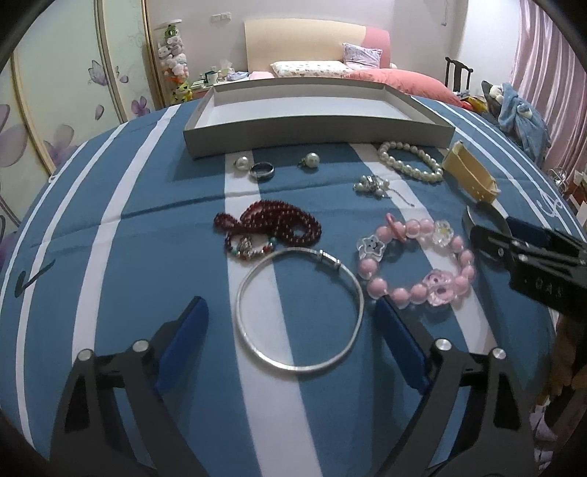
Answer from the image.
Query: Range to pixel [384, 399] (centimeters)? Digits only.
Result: 8.5
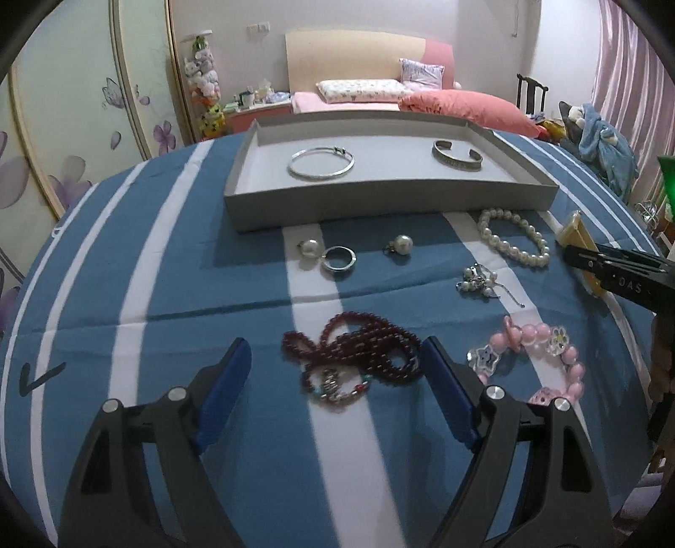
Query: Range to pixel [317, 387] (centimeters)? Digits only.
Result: 11.7
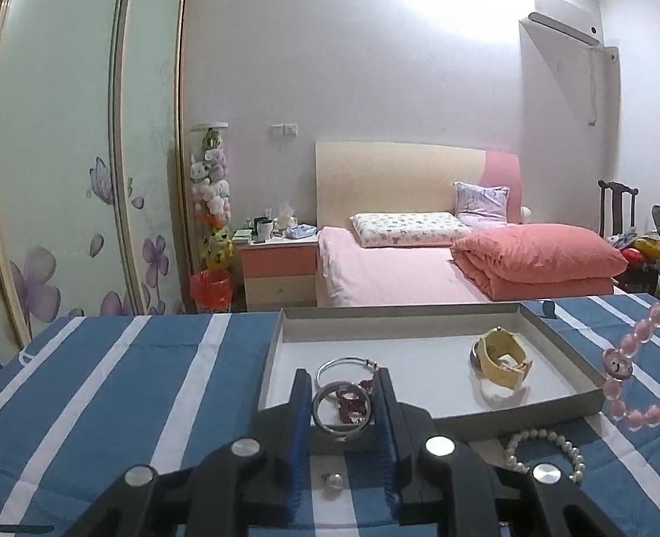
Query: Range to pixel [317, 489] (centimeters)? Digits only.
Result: 21.6
